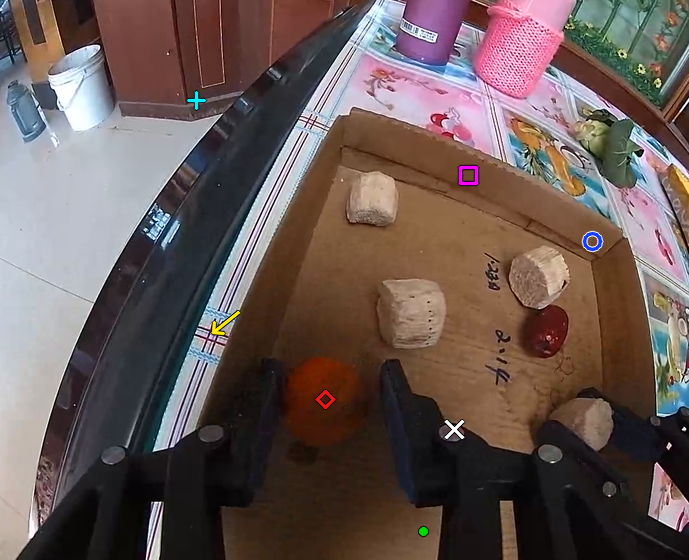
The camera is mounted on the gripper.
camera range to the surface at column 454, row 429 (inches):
3
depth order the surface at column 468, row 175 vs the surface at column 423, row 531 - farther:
surface at column 468, row 175
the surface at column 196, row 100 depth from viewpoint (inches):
47
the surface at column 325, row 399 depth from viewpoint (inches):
4
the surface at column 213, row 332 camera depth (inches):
5
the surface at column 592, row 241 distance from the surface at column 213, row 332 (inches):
9
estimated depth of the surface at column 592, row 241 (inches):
7
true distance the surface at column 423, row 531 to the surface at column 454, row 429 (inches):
3
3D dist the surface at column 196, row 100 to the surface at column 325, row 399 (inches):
59
